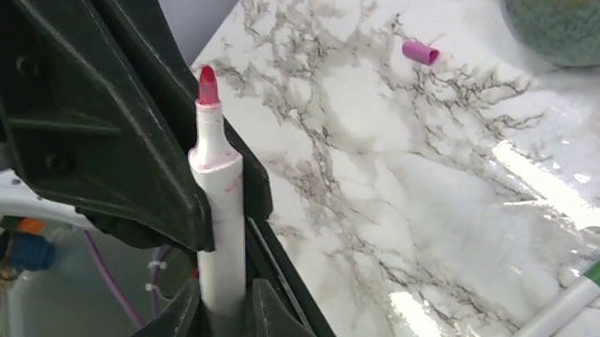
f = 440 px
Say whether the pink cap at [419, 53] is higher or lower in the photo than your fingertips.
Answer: In the photo, the pink cap at [419, 53] appears higher than the fingertips.
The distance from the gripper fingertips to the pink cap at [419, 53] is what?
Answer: 314 mm.
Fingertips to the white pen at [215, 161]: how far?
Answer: Looks like 59 mm.
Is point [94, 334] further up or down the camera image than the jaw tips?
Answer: Point [94, 334] is further down in the camera image.
